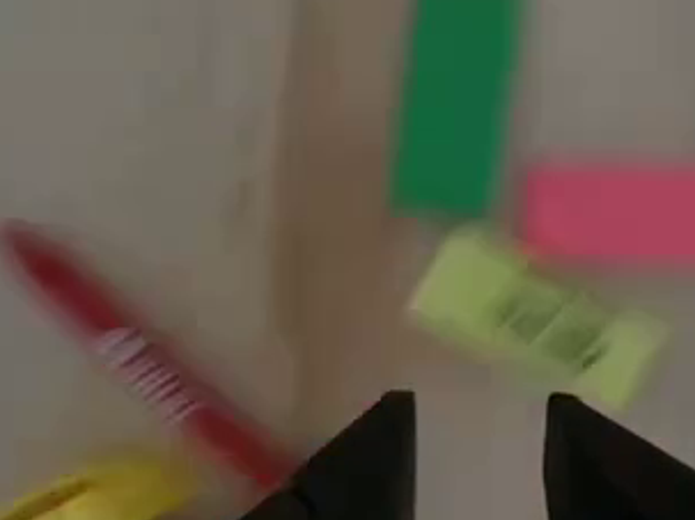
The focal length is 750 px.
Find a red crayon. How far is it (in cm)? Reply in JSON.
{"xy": [108, 331], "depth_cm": 14.2}
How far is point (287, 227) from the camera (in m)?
0.147
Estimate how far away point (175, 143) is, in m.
0.141
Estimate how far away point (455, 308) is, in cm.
15.1
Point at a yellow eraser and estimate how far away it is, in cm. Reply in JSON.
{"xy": [526, 321], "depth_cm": 15.2}
